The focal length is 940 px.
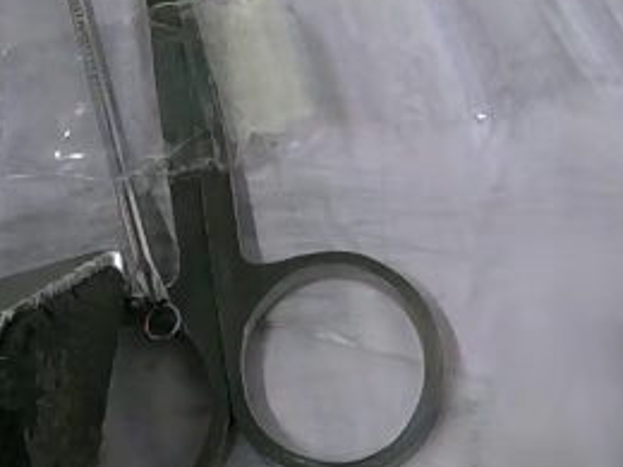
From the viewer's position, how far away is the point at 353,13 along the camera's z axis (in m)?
0.137

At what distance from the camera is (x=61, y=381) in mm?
83

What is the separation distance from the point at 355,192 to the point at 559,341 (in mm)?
31

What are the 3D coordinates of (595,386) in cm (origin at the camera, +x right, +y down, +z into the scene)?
(3.0, 1.6, 9.7)

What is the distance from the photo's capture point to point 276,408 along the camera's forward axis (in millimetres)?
100

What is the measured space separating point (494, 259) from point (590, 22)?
0.044 m

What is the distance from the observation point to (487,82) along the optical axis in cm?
12.5

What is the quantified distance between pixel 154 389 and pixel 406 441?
2.8 centimetres

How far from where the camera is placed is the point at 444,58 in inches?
5.06

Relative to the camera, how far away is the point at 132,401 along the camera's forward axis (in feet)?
0.335

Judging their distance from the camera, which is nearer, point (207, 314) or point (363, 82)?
point (207, 314)

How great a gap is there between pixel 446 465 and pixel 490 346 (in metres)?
0.015

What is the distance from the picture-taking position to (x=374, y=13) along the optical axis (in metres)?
0.136

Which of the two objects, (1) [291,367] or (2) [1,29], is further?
(2) [1,29]

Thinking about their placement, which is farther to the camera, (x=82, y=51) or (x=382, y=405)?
(x=82, y=51)

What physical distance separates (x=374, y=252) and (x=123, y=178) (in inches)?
1.32

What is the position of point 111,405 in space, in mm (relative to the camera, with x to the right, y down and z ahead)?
(-21, 18, 100)

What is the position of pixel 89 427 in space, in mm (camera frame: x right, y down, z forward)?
(-21, 18, 90)

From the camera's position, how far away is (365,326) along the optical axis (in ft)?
0.345

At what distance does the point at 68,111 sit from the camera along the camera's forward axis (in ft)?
0.421
